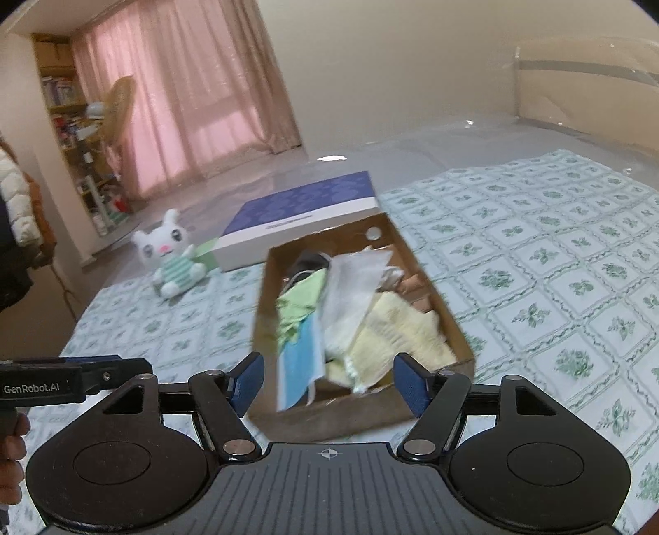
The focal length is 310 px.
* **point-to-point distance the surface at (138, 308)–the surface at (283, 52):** 1.187 m.
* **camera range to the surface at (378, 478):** 0.052 m.
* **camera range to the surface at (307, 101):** 1.205 m.
